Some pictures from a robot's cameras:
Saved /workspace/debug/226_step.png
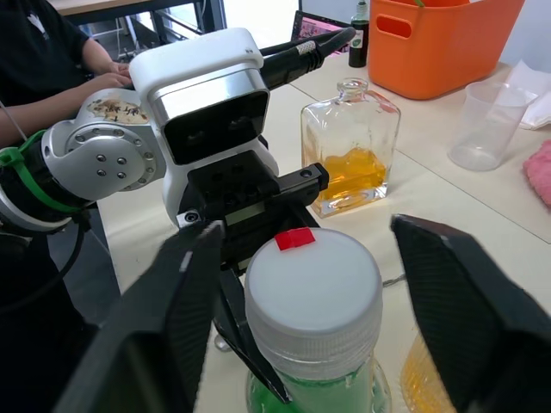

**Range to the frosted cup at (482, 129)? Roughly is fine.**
roughly 41 cm

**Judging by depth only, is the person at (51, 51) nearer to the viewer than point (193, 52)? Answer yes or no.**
no

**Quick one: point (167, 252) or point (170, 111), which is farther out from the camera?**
point (170, 111)

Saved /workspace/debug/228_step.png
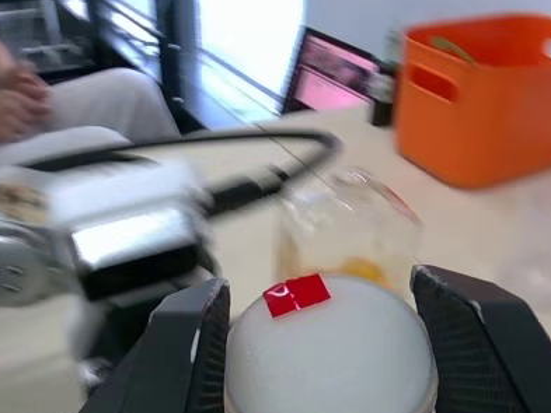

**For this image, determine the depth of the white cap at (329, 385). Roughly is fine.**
roughly 8 cm

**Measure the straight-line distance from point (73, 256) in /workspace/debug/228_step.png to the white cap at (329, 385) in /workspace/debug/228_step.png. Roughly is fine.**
roughly 13 cm

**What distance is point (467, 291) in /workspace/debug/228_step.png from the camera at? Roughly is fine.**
roughly 8 cm

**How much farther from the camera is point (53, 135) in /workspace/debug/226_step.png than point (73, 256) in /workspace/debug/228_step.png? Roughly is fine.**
3 cm

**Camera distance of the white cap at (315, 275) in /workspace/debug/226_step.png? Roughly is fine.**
roughly 9 cm

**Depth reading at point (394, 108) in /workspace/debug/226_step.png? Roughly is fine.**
roughly 34 cm

